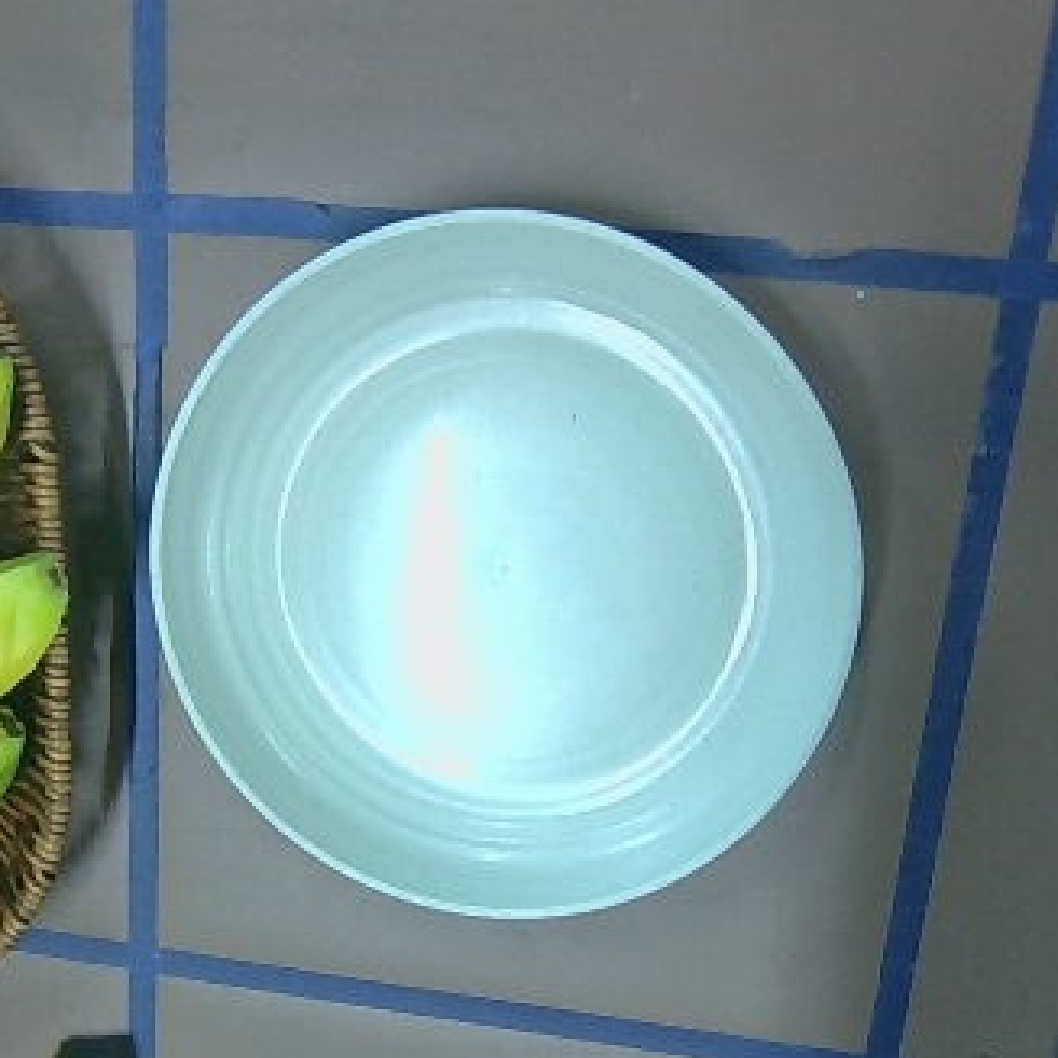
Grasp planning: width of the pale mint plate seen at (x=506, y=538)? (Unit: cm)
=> ~19.5 centimetres
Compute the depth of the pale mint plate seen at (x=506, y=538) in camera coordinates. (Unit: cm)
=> ~42.7 centimetres
